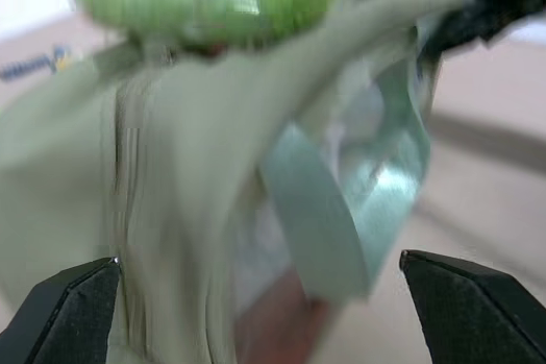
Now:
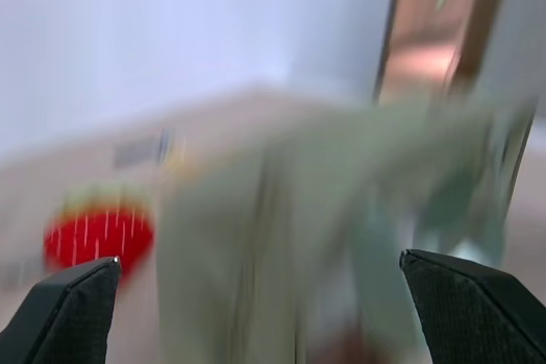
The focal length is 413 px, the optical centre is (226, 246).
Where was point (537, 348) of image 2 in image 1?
on the gripper
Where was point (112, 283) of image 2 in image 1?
on the gripper
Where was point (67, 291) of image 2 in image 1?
on the gripper
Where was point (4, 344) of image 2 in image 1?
on the gripper
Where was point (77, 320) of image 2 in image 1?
on the gripper
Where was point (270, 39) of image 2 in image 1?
out of view
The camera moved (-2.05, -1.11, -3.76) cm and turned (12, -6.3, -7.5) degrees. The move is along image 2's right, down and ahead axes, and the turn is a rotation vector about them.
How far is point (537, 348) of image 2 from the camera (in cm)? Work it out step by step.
Match in image 1: it moves with the camera, so can't triangulate
Depth by eye ≈ 6.1 cm
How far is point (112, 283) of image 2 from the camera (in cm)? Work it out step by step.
Match in image 1: it moves with the camera, so can't triangulate
Depth by eye ≈ 9.8 cm
